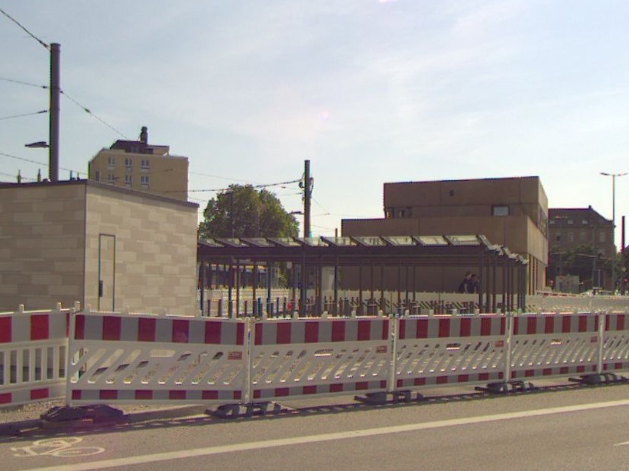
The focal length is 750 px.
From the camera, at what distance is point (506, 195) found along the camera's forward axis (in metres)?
46.3

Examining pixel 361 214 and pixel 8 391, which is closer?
pixel 8 391

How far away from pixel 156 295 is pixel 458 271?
2652cm

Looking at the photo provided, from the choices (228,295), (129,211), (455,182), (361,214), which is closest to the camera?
(129,211)

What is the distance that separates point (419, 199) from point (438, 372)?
124 feet

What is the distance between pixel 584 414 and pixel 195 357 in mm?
8117

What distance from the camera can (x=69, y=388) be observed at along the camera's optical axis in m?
7.57

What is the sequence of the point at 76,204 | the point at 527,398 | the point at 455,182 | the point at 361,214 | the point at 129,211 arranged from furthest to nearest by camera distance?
1. the point at 455,182
2. the point at 361,214
3. the point at 129,211
4. the point at 76,204
5. the point at 527,398

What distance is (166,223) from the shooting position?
44.8ft

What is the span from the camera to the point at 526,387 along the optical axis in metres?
10.7

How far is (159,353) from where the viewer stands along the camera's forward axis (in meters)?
13.2

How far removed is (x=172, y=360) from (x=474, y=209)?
86.8 ft

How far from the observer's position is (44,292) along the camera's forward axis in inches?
443

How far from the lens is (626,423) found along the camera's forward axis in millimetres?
8021

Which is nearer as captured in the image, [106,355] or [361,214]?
[106,355]

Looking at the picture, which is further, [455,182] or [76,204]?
[455,182]

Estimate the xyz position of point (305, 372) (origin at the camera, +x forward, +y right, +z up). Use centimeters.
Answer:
(1127, -16, -198)

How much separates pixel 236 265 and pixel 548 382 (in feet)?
152

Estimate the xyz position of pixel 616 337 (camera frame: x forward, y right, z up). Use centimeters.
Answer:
(2183, 823, -275)

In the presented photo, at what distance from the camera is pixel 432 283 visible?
38.2 m

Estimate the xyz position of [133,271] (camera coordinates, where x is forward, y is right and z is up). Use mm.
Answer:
(12480, -3087, -587)

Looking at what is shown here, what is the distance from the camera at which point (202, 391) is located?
843 centimetres

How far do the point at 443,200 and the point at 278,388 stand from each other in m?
39.4
